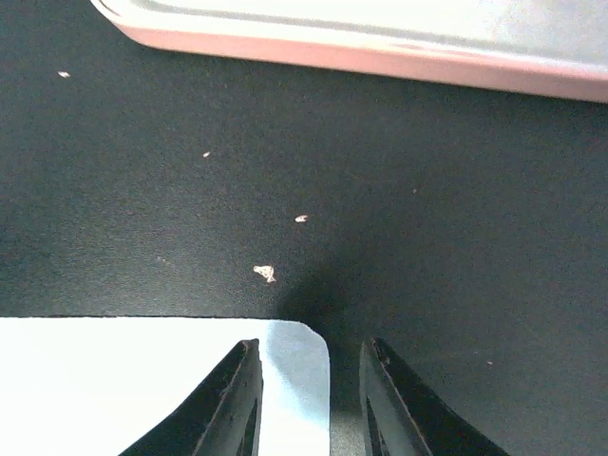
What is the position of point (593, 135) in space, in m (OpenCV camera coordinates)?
(0.078, -0.025, 0.098)

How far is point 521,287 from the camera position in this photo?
101 millimetres

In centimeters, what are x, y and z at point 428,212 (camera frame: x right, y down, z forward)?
(3.5, -0.5, 10.1)

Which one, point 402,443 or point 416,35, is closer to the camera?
point 402,443

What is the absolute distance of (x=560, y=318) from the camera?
101mm

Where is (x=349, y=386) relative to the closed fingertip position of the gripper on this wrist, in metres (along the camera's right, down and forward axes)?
(0.011, 0.011, 0.010)

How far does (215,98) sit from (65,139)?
0.045m

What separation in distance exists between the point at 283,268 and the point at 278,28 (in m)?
0.061

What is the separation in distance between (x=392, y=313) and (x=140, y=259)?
0.241ft

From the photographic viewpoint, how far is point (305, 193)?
10.3 centimetres

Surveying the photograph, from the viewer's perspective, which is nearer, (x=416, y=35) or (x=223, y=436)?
(x=223, y=436)

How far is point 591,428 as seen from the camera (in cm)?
10.2

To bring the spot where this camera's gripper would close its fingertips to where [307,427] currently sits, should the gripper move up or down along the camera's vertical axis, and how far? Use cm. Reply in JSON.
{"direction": "down", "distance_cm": 2.4}

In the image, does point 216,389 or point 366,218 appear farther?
point 366,218

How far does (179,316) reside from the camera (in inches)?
4.21

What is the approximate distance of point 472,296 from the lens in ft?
0.335

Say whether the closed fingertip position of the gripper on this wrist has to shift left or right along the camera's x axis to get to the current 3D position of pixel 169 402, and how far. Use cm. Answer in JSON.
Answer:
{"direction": "left", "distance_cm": 4.1}

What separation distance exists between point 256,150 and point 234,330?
51mm

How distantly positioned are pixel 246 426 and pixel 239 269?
4.1cm

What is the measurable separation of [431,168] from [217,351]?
0.260ft

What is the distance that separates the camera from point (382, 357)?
7.9 centimetres

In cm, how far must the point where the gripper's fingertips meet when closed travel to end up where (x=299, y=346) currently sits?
1.0

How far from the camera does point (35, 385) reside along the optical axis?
11.0 centimetres

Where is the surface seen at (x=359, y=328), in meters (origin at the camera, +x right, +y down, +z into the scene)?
(0.017, 0.028, 0.104)

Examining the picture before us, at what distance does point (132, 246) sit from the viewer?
0.350ft
